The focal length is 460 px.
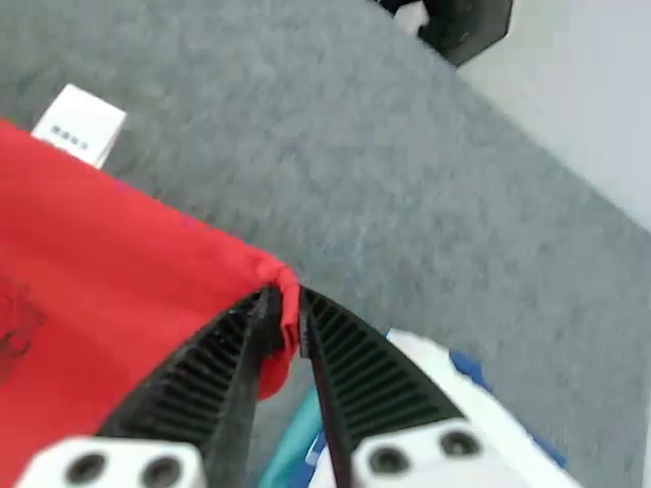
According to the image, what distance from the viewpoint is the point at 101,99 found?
26.4cm

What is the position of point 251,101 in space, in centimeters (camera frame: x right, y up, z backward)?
(-4.5, 9.2, -30.8)

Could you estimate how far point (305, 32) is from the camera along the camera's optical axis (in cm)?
33.7

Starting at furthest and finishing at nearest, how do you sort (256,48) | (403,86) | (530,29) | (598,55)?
(530,29) > (598,55) > (403,86) > (256,48)

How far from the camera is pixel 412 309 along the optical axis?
34.2cm

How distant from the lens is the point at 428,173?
0.371 metres

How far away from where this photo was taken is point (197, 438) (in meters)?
0.081

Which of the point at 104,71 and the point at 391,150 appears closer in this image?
the point at 104,71

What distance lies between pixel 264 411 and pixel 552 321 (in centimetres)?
27.4

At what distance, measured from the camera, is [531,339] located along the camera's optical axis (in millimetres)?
393

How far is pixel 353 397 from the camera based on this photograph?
0.092m

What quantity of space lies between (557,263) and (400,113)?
0.205 m

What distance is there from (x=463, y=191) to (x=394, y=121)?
84mm

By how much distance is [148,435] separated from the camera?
81 mm

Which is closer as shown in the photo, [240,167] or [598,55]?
[240,167]

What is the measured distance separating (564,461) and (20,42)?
1.558 feet

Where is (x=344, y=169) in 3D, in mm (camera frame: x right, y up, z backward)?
(18, 50, -334)
